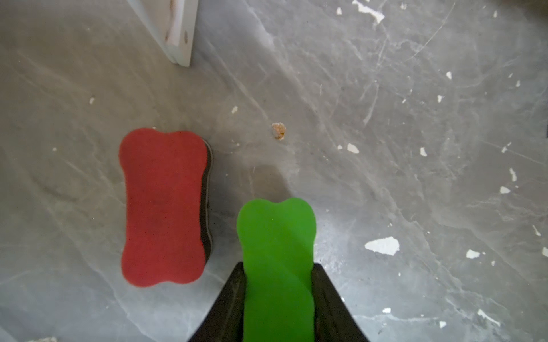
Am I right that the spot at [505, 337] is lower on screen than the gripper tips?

yes

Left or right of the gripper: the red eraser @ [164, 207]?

left

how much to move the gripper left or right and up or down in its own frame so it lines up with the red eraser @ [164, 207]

0.054 m to the left, 0.029 m up

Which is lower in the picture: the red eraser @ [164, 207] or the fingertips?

the fingertips

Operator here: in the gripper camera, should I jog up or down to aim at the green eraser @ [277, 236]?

up

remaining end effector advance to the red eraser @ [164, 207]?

0.013 m

